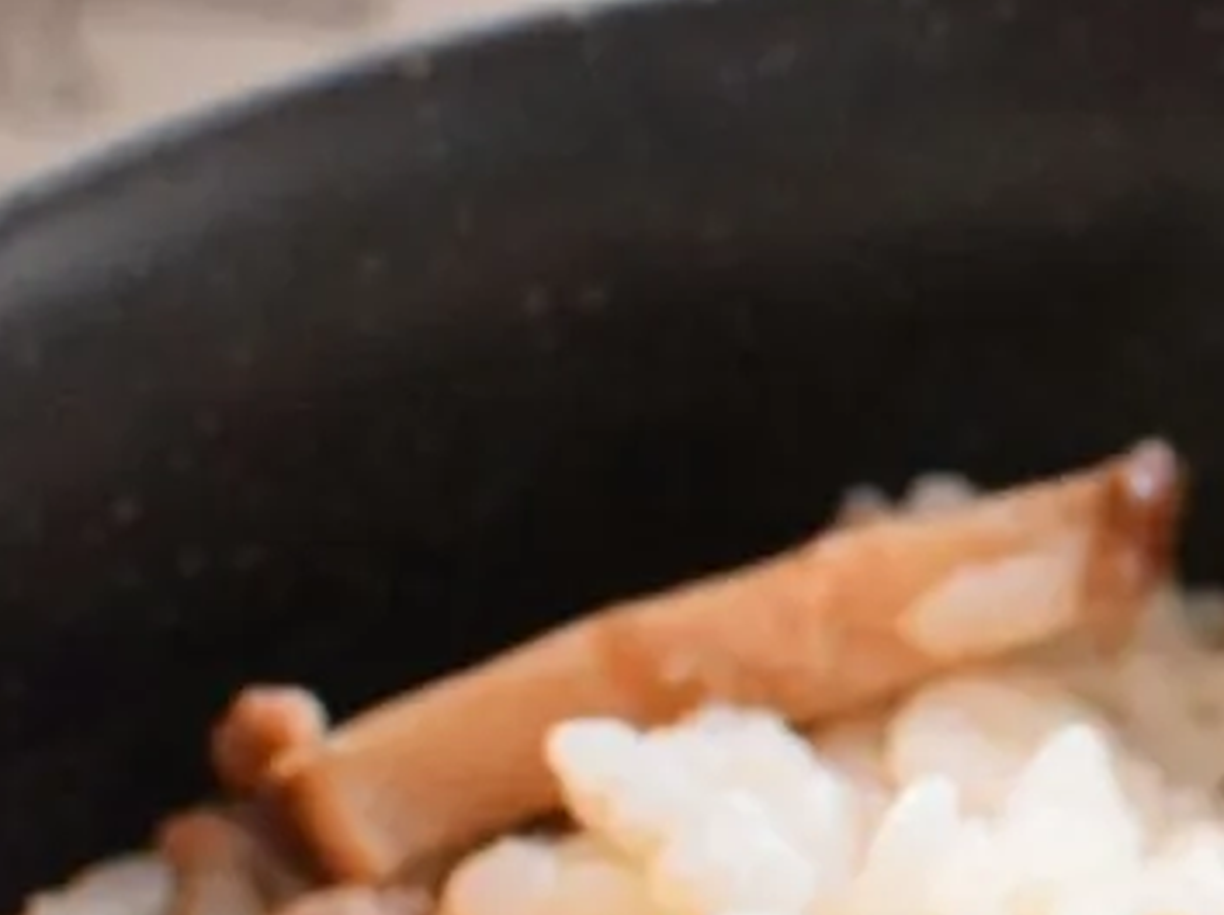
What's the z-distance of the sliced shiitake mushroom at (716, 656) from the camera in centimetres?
about 28.5 cm
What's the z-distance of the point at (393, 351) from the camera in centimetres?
about 28.6 cm
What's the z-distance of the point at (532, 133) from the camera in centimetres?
about 28.5 cm
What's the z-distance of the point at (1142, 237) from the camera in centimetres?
about 29.3 cm
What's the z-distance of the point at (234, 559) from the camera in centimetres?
about 28.7 cm
